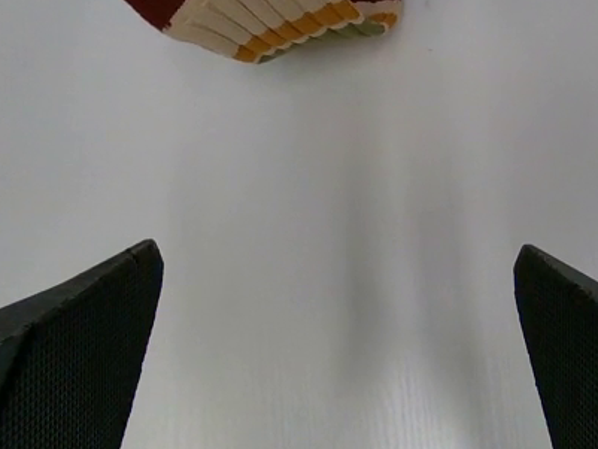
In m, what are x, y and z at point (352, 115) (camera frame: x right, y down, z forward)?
(0.030, -0.061, 0.322)

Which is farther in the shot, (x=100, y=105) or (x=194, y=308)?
(x=100, y=105)

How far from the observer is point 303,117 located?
331 mm

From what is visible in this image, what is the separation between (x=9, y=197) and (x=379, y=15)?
25.4 centimetres

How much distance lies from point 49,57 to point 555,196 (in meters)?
0.33

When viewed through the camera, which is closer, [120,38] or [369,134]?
[369,134]

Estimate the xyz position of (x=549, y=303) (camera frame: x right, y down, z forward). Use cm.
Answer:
(5.4, 1.7, 12.3)

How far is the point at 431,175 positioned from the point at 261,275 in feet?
0.35

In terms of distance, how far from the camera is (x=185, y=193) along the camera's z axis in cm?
34.4

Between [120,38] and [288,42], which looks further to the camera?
[120,38]

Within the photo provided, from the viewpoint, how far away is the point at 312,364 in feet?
1.00

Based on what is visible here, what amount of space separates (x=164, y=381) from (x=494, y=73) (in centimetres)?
24.4

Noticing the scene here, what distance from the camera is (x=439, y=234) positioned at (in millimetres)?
297

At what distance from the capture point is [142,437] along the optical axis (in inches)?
12.86

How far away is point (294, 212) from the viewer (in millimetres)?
323

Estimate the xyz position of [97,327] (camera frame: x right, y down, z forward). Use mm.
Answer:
(-39, 20, 118)

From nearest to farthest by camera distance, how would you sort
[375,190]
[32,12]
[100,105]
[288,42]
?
[288,42]
[375,190]
[100,105]
[32,12]

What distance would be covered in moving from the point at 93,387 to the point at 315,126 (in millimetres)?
233

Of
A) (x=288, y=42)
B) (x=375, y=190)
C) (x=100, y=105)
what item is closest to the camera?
(x=288, y=42)

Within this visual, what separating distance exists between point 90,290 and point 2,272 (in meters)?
0.29

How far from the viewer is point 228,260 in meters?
0.33

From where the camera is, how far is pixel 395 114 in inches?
12.40

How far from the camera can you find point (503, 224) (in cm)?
28.9
